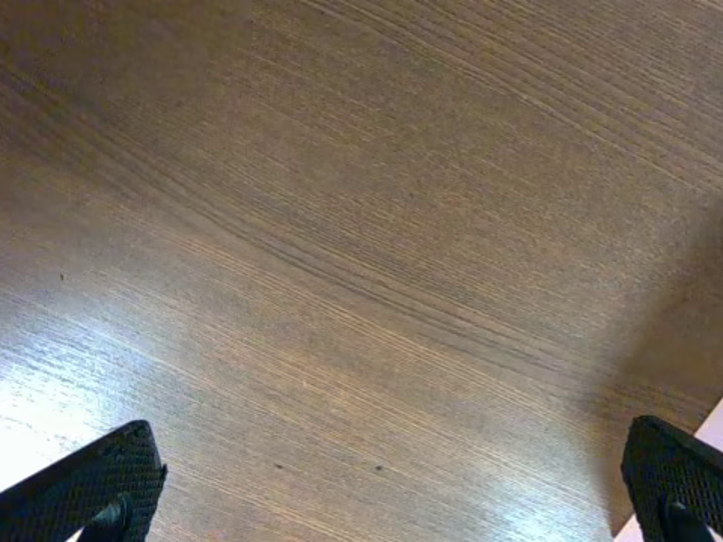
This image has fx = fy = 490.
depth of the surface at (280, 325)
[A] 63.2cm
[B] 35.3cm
[B]
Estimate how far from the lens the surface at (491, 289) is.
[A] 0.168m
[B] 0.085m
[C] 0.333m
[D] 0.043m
[C]
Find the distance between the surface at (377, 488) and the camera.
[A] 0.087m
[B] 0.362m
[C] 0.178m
[B]
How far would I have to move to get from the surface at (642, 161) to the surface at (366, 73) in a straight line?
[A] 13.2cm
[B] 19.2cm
[B]
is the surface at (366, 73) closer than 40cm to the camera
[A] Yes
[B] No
[A]
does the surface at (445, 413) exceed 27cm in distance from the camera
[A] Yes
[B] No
[A]
